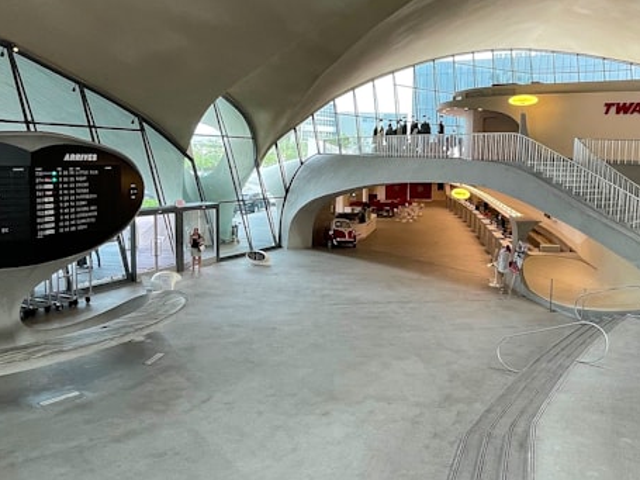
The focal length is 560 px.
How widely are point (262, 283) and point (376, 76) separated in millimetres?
16355

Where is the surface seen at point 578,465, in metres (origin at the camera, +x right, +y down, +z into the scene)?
(2.73, 2.35, 5.46)

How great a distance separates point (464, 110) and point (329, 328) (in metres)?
12.6

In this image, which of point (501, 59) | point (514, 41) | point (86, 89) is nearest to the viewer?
point (86, 89)

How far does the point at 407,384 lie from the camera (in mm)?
8104

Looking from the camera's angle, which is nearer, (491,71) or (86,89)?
(86,89)

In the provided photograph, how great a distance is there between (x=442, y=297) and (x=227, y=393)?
6813 millimetres

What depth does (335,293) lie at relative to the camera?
14112 mm

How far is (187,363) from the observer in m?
9.55

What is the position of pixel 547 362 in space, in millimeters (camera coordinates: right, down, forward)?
(3853, 2040, 8770)

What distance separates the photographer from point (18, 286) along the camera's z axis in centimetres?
967

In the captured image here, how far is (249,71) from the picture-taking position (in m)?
15.8

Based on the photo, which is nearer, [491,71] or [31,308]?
[31,308]

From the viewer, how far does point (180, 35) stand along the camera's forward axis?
14.3m

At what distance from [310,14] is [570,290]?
10.1m

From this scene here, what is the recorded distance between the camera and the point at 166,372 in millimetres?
9222

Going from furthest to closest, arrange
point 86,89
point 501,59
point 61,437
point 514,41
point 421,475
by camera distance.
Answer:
point 501,59, point 514,41, point 86,89, point 61,437, point 421,475

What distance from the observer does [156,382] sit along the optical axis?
8.83 metres

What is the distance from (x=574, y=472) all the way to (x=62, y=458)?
5.41 m

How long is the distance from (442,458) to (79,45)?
43.2 ft

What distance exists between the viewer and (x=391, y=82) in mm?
40897

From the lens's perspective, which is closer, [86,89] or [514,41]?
[86,89]

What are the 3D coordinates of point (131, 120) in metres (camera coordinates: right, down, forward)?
(-5.31, -3.62, 18.06)
